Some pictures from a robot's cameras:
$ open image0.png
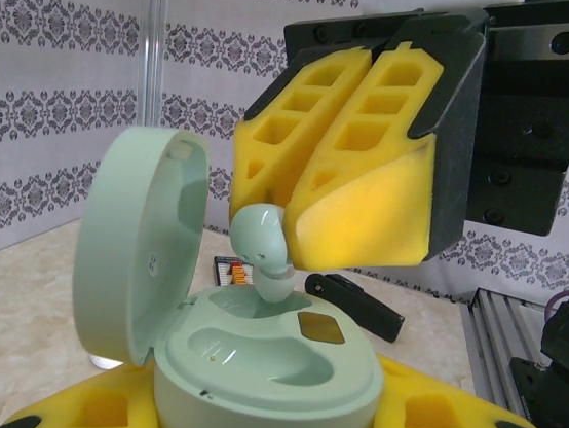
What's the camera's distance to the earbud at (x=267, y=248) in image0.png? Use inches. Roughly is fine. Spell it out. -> three inches
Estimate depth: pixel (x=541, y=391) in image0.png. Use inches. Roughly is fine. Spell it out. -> eighteen inches
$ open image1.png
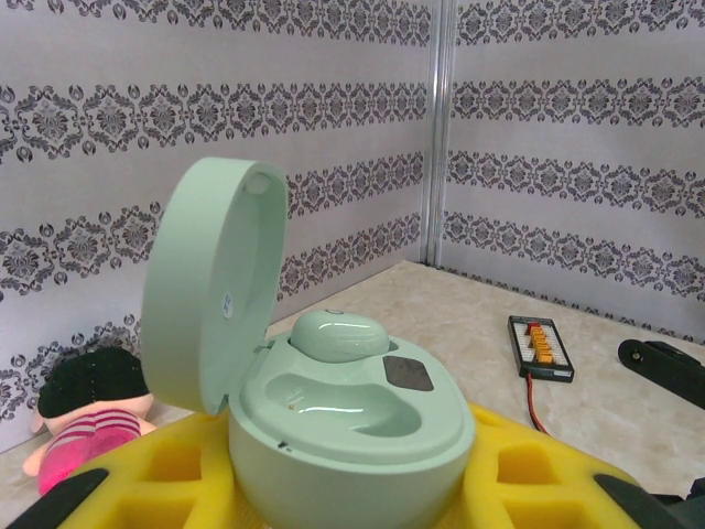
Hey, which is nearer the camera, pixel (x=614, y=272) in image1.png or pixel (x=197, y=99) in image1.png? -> pixel (x=197, y=99) in image1.png
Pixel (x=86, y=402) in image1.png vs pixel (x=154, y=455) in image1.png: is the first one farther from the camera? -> yep
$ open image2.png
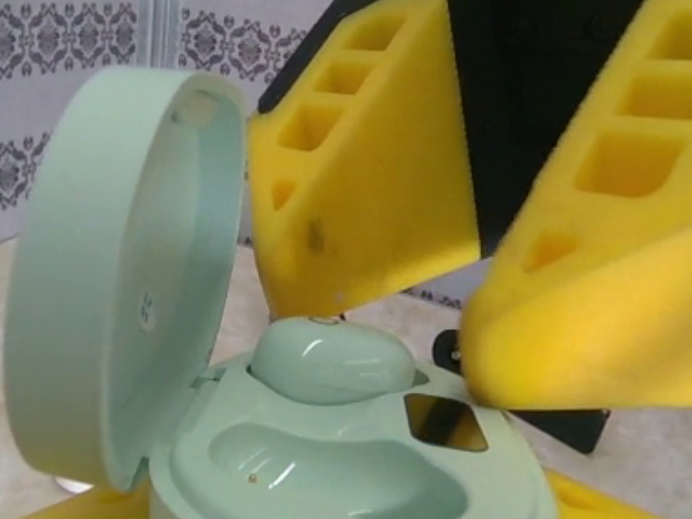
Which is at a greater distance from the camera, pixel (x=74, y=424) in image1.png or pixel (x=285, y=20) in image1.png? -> pixel (x=285, y=20) in image1.png
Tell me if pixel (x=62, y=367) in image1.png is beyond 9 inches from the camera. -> yep
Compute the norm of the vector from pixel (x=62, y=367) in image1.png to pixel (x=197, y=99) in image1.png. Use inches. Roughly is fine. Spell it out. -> fourteen inches
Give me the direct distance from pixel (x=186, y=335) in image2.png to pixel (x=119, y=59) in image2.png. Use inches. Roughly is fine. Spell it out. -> thirty-three inches
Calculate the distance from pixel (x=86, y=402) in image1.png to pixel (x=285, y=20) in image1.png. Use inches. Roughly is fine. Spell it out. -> twenty-two inches
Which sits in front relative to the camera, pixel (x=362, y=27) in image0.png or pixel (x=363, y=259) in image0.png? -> pixel (x=363, y=259) in image0.png
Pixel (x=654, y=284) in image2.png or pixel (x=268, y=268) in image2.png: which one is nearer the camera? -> pixel (x=654, y=284) in image2.png
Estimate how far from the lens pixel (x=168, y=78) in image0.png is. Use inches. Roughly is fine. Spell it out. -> thirty-three inches
